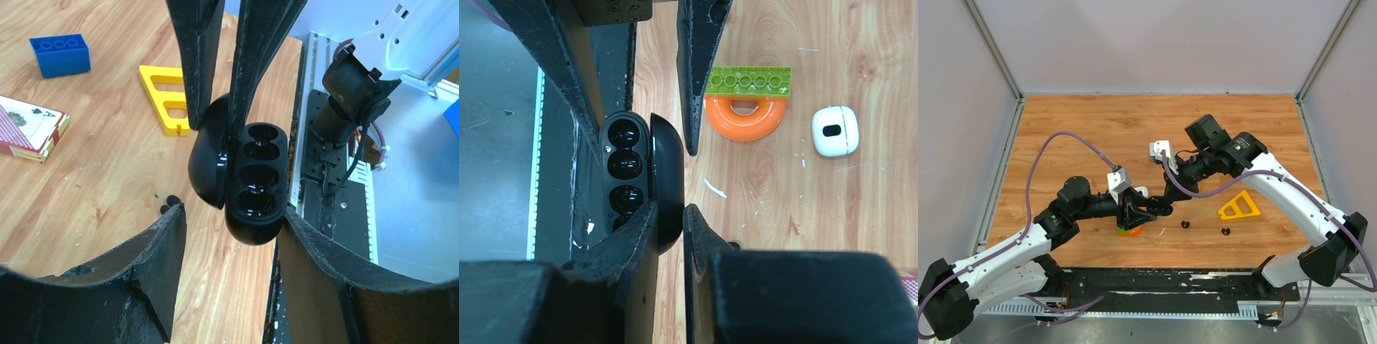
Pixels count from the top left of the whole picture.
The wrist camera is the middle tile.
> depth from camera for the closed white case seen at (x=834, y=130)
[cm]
32.9 centimetres from the camera.
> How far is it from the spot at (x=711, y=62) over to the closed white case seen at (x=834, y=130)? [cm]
~24.2 centimetres
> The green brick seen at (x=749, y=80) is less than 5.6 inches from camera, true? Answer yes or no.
No.
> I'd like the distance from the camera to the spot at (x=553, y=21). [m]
I'd say 0.110 metres.
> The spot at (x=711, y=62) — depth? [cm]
13.6 centimetres from the camera.
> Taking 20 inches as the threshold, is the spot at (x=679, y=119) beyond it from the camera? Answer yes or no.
No.
